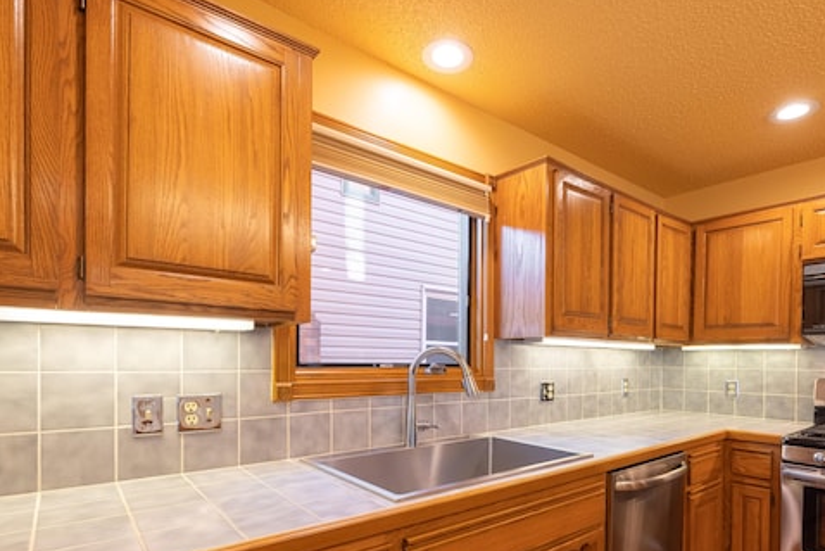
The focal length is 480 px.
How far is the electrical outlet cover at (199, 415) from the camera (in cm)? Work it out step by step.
Opposite edges: (176, 412), (221, 412)
Physical size ≈ 13.5 cm
Size in pixels = 221 - 176 = 45 px
Depth = focal length · physical size / size in pixels = 480 · 13.5 / 45 = 144.0 cm
